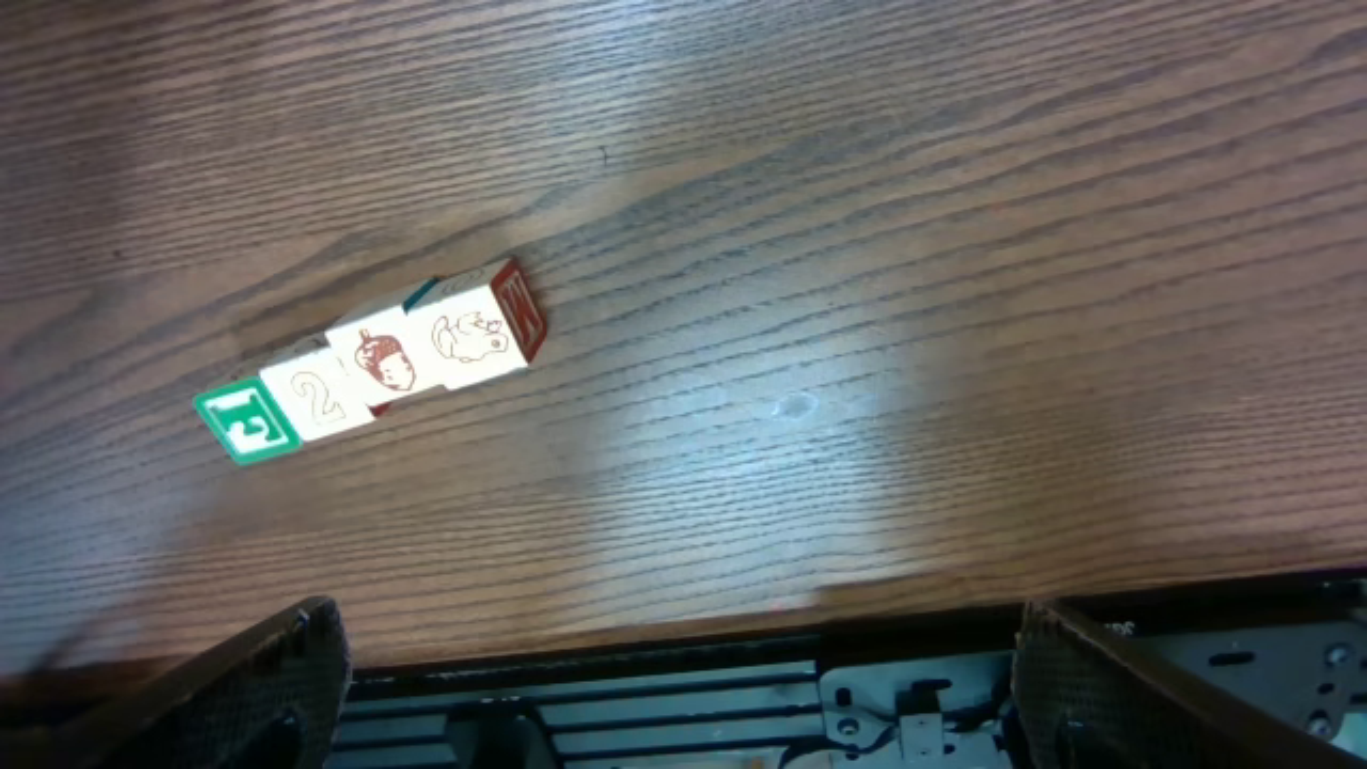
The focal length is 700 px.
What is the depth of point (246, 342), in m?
0.26
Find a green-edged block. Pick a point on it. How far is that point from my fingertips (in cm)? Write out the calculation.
Where the fingertips would meet: pixel (676, 636), depth ≈ 9.5 cm
Green-edged block: pixel (244, 417), depth ≈ 24.0 cm
Forward = object depth - fingertip depth = 24.0 - 9.5 = 14.5 cm
Right of the fingertips ≈ -15.1 cm
Down from the fingertips ≈ -2.2 cm
Total distance = sqrt(forward^2 + right^2 + down^2) = sqrt(14.5^2 + (-15.1)^2 + (-2.2)^2) = 21.0 cm
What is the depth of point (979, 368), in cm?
24.5
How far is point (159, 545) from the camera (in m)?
0.31
